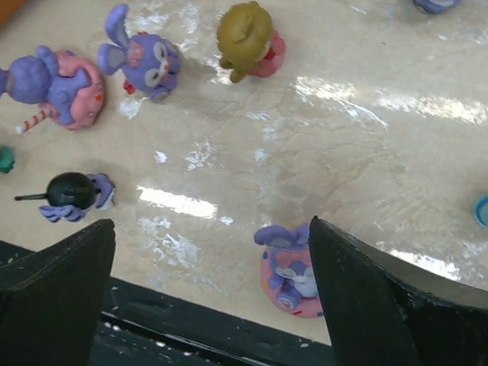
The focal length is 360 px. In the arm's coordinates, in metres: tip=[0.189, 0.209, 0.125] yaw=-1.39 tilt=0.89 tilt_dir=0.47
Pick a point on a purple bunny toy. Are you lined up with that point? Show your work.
Purple bunny toy: at (148, 62)
Going straight down, the gripper lands at: (263, 204)
Offset right in the picture ≈ -0.061 m
Offset up in the picture ≈ 0.093 m
Picture right, in the arm's axes = (cos(yaw), sin(yaw)) = (cos(-1.39), sin(-1.39)) = (0.180, -0.984)
Picture up, in the arm's axes = (-sin(yaw), cos(yaw)) = (0.984, 0.180)
Move = offset right * picture right + offset up * picture up = -0.061 * (0.180, -0.984) + 0.093 * (0.984, 0.180) = (0.081, 0.077) m
New position = tip + move = (0.189, 0.209) + (0.081, 0.077) = (0.270, 0.286) m
Length of the move = sqrt(0.081^2 + 0.077^2) = 0.112 m
Lined up (within 0.02 m)? 0.112 >= 0.02, so no
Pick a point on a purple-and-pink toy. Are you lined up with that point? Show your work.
Purple-and-pink toy: at (62, 81)
Going straight down, the gripper lands at: (263, 204)
Offset right in the picture ≈ -0.141 m
Offset up in the picture ≈ 0.090 m
Picture right, in the arm's axes = (cos(yaw), sin(yaw)) = (cos(-1.39), sin(-1.39)) = (0.180, -0.984)
Picture up, in the arm's axes = (-sin(yaw), cos(yaw)) = (0.984, 0.180)
Move = offset right * picture right + offset up * picture up = -0.141 * (0.180, -0.984) + 0.090 * (0.984, 0.180) = (0.063, 0.155) m
New position = tip + move = (0.189, 0.209) + (0.063, 0.155) = (0.252, 0.364) m
Length of the move = sqrt(0.063^2 + 0.155^2) = 0.167 m
Lined up (within 0.02 m)? 0.167 >= 0.02, so no
